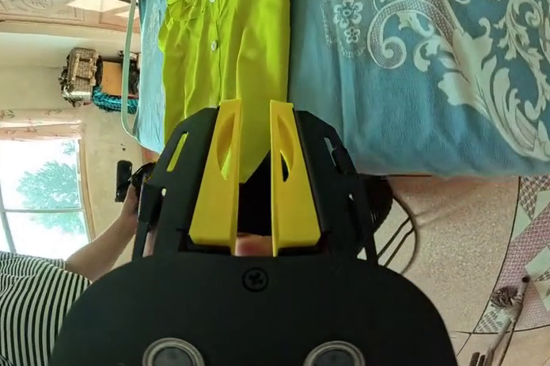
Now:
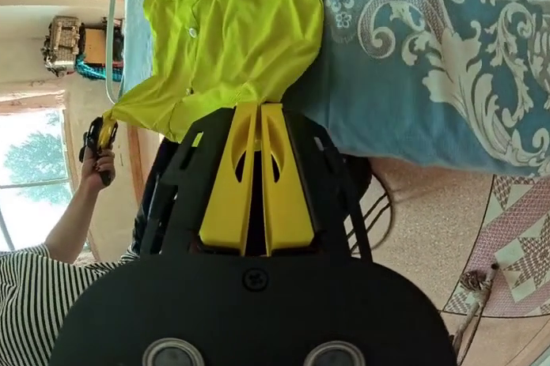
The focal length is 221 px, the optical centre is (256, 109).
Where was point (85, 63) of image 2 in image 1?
[102, 94]
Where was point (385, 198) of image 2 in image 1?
[408, 222]
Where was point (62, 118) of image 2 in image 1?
[77, 148]
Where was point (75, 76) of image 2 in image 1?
[92, 107]
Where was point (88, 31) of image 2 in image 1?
[105, 63]
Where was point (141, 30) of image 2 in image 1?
[156, 62]
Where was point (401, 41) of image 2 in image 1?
[412, 48]
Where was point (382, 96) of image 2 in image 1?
[398, 107]
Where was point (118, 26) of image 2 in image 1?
[134, 59]
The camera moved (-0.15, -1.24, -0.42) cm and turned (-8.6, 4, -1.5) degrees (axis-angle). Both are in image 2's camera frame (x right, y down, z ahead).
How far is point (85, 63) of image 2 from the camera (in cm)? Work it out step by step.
Same point in image 1: (102, 94)
Lens distortion: too large to triangulate
Estimated depth ≈ 180.3 cm
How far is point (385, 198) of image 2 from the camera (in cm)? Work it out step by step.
Same point in image 1: (408, 222)
Lens distortion: too large to triangulate
Estimated depth ≈ 58.0 cm
